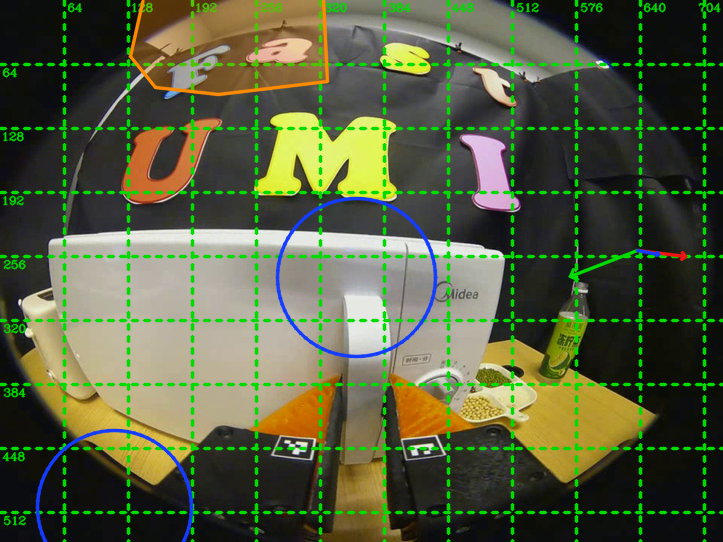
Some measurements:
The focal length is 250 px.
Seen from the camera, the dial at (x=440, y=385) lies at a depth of 0.134 metres.
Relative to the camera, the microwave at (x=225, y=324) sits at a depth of 0.122 metres.
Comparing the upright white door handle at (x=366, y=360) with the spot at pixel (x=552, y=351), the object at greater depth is the spot at pixel (x=552, y=351).
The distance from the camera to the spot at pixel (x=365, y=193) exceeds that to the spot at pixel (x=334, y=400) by 0.430 metres.
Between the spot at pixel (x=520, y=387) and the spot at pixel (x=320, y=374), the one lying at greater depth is the spot at pixel (x=520, y=387).
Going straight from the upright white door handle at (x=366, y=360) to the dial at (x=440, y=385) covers 0.066 metres.
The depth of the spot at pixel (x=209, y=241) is 0.115 metres.
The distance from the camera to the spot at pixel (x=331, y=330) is 0.131 metres.
